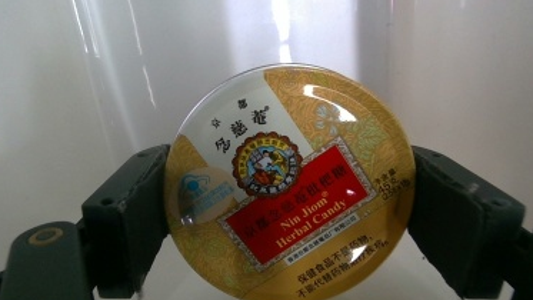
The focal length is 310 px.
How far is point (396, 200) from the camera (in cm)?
8.2
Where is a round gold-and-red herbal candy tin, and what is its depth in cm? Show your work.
Position in the image: (289, 183)
Endpoints: (166, 185), (412, 185)
Span in pixels = 412 - 166 = 246 px
True span ~ 6.5 cm
Distance from the camera = focal length * true span / span in pixels = 310 * 6.5 / 246 = 8.2 cm
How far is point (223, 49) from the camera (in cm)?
15.0
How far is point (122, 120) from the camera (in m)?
0.154
